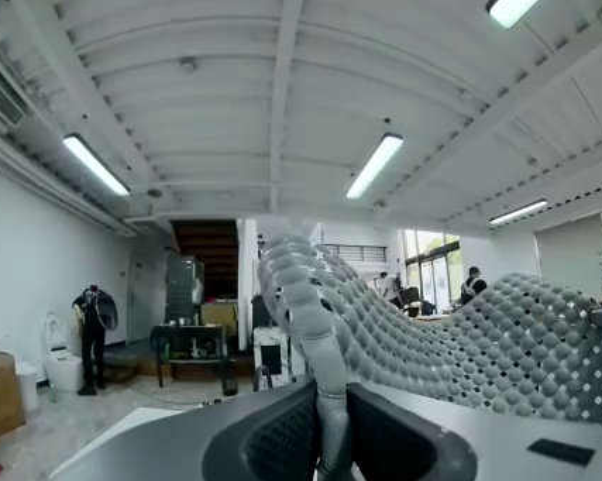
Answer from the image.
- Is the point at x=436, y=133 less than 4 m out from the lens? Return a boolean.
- true
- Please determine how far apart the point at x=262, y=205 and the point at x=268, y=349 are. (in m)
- Somewhere around 2.248 m.
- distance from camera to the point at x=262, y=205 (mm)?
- Estimated at 3591 mm.
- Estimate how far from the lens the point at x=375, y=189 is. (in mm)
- Maybe 3228 mm.
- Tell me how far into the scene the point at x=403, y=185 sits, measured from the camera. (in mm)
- 2925 mm from the camera.
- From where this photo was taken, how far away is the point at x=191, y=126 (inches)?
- Roughly 79.6 in.
